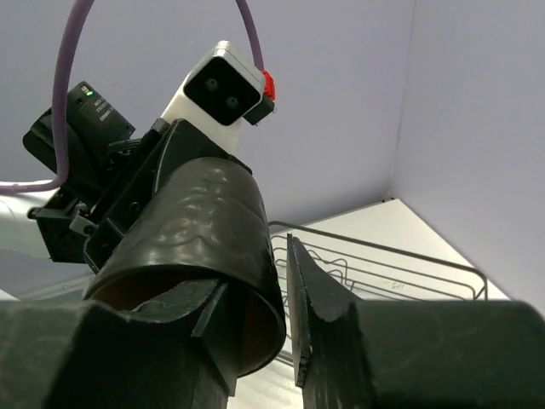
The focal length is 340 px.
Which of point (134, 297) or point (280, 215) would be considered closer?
point (134, 297)

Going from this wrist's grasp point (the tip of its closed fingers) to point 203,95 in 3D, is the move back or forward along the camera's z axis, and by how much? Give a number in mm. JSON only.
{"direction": "forward", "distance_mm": 76}

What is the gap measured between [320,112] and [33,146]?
579mm

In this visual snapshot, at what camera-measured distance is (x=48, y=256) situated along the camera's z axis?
1.014 feet

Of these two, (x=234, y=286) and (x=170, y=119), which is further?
(x=170, y=119)

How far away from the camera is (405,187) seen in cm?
86.9

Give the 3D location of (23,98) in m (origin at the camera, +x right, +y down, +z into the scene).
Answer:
(-0.422, -0.172, 0.545)

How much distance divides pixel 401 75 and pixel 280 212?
1.408 feet

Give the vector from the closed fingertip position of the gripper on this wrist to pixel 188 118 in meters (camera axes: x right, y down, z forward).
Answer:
(-0.056, -0.076, 0.076)

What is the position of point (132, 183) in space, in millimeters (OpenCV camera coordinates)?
(-88, -11, 199)

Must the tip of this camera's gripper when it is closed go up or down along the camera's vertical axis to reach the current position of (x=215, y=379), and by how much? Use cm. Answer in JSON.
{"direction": "down", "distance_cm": 3.5}

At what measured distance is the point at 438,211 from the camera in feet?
2.52

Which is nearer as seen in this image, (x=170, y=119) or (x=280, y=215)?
(x=170, y=119)

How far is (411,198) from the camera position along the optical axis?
0.86 m

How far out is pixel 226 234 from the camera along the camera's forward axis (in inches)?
4.41

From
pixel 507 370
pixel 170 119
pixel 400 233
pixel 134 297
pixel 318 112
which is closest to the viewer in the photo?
pixel 507 370

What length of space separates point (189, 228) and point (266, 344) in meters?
0.05

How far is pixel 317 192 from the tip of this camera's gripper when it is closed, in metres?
0.72

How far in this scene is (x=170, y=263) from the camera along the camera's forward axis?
0.10 meters

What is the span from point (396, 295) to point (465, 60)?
0.45 m

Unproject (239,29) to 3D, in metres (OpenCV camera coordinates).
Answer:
(-0.071, -0.310, 0.596)

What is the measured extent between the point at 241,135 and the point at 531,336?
2.300 feet

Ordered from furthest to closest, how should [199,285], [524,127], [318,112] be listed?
[318,112] → [524,127] → [199,285]

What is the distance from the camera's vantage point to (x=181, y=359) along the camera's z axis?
68 millimetres

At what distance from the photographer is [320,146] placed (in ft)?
2.59

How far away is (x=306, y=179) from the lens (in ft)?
2.71

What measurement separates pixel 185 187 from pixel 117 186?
103 millimetres
